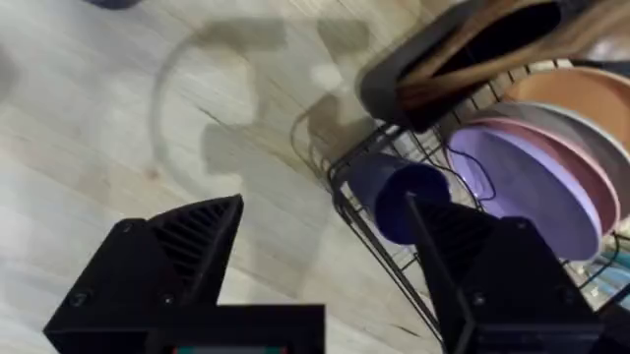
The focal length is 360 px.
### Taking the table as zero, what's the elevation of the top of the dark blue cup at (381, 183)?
It reaches 5.0 in.

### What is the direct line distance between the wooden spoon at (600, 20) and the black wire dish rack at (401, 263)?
13.4 in or so.

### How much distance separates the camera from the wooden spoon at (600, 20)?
Approximately 9.2 in.

